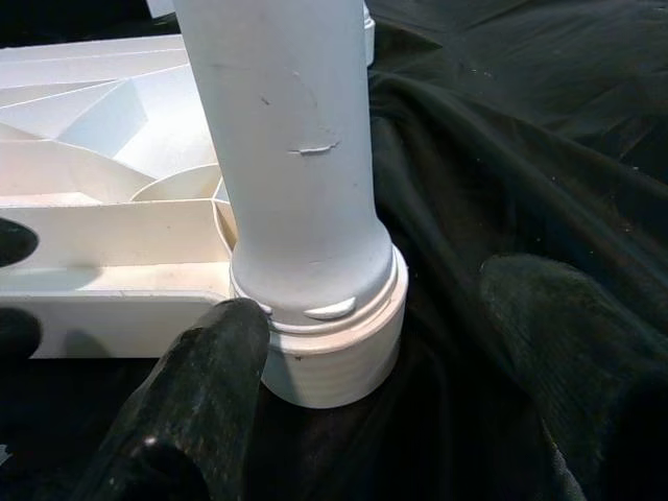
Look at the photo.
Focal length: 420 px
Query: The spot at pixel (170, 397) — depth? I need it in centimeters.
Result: 6.3 cm.
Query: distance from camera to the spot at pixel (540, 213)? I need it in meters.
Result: 0.215 m.
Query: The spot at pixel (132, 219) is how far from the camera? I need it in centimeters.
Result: 17.5 cm.
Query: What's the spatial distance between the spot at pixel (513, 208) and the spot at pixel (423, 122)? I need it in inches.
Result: 4.3 in.
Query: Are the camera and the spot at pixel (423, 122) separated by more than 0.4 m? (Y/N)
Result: N.
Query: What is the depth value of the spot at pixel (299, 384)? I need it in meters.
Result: 0.128 m.
